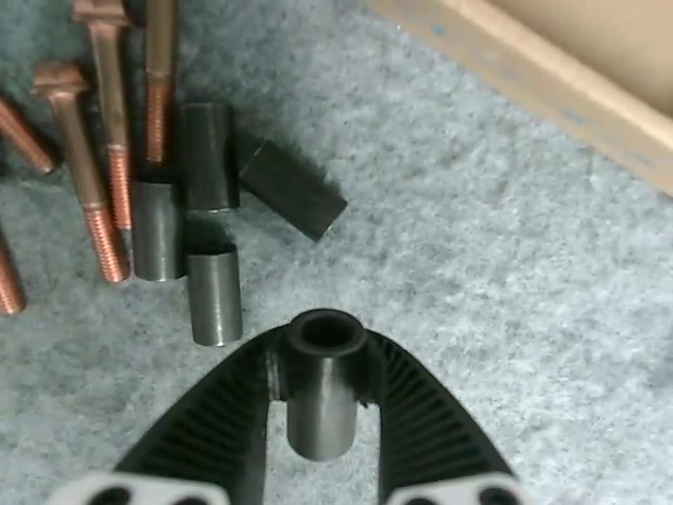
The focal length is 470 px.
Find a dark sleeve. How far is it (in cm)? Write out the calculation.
Location: (322, 405)
Edges: (329, 310), (329, 460)
Span in pixels = 460 - 310 = 150 px
Physical span ≈ 3.9 cm
Depth = focal length · physical span / span in pixels = 470 · 3.9 / 150 = 12.2 cm
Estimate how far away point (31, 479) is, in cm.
19.9
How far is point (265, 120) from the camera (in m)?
0.156
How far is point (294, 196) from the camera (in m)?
0.150
